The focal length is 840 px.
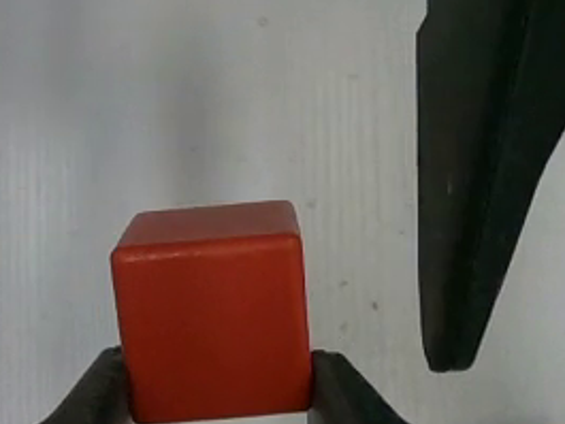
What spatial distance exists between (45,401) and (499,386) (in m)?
0.18

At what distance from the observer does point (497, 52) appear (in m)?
0.12

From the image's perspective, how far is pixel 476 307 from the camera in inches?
5.36

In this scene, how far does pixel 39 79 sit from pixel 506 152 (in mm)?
281

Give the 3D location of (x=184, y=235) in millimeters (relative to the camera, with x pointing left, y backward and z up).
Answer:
(16, -137, -4)

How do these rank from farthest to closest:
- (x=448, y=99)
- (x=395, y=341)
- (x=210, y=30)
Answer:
(x=210, y=30), (x=395, y=341), (x=448, y=99)

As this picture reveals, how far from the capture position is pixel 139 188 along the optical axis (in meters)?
0.35

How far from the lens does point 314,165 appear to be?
361 mm

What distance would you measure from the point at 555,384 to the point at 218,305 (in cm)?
24.9

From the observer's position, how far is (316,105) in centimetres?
36.8

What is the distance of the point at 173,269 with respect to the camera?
13.2cm

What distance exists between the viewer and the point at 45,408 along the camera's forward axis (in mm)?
325

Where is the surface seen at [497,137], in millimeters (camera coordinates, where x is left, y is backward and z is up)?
(-30, -120, 10)

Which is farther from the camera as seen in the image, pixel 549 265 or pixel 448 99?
pixel 549 265

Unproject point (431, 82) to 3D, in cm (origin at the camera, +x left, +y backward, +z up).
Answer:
(-2.5, -14.7, 2.2)

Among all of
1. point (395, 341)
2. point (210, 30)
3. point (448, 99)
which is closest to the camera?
point (448, 99)

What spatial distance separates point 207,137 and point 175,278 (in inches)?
9.15

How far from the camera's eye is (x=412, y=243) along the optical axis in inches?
13.97

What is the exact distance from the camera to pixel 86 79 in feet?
1.19

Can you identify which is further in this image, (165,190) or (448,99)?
(165,190)

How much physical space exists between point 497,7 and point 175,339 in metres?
0.07

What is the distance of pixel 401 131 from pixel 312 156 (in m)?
0.04
